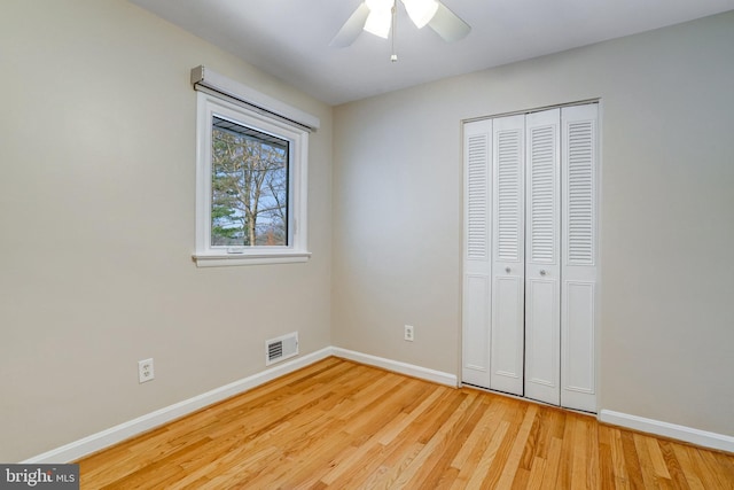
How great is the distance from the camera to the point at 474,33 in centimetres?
219

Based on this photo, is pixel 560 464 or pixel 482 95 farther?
pixel 482 95

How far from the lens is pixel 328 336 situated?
135 inches

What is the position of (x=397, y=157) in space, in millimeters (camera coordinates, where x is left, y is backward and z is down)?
(-265, -3053, -761)

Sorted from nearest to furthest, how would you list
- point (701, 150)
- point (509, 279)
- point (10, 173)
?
point (10, 173) → point (701, 150) → point (509, 279)

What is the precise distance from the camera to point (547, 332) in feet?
8.02

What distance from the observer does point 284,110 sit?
9.18 feet

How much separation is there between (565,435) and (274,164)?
2.78 meters

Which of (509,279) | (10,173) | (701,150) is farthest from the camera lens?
(509,279)

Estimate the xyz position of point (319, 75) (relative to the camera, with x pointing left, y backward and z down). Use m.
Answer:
(0.38, -2.78, -1.35)

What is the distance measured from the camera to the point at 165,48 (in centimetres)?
211

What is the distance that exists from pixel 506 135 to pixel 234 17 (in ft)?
6.43

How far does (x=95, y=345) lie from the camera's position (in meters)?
1.84

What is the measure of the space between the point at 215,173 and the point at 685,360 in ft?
10.3

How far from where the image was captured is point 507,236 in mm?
2592

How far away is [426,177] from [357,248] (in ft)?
3.03

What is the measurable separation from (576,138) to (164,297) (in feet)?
9.32

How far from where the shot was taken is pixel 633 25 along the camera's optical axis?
81.4 inches

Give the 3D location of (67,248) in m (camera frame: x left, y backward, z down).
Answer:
(1.49, -1.74, 0.02)

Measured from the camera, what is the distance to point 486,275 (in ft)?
8.78

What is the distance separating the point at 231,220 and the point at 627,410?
2882mm

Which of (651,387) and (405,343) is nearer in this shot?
(651,387)
